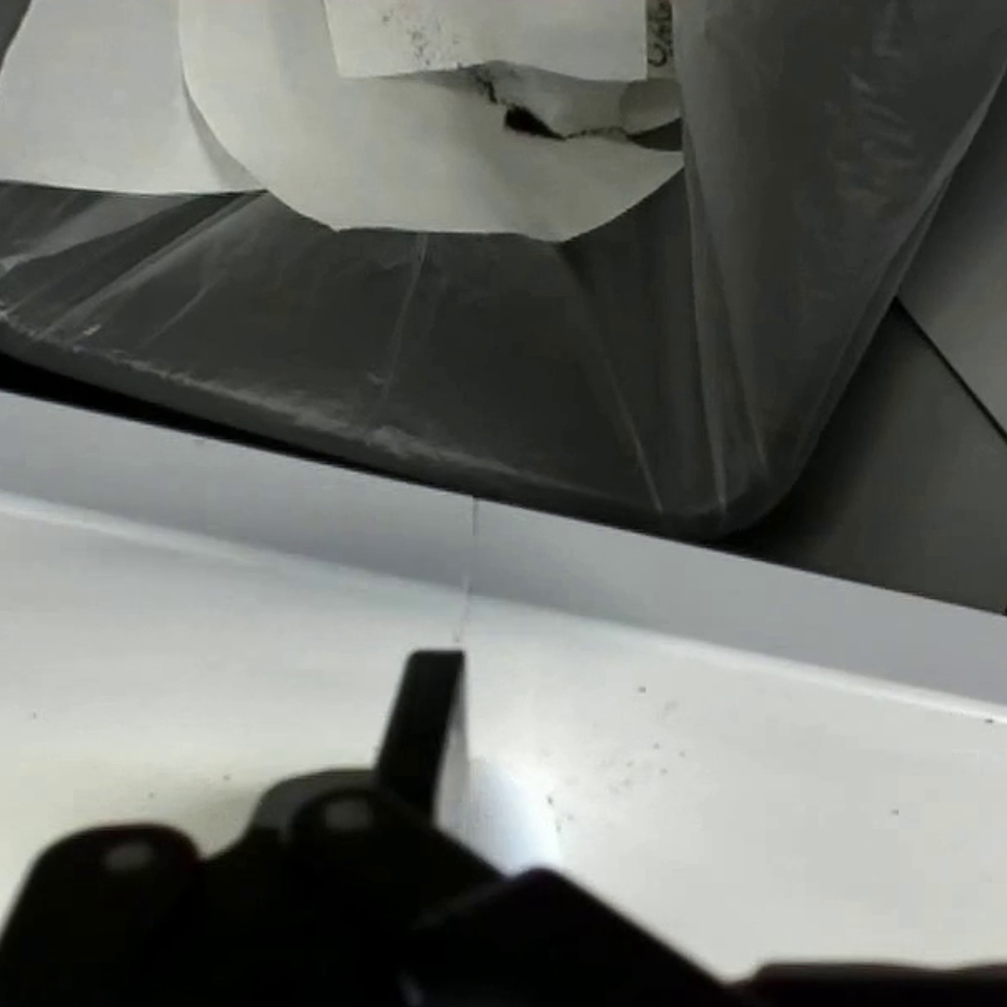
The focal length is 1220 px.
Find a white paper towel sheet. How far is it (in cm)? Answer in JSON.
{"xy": [548, 40], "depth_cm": 62.1}
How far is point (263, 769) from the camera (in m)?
0.24
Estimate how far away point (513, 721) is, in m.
0.24
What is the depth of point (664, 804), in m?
0.25
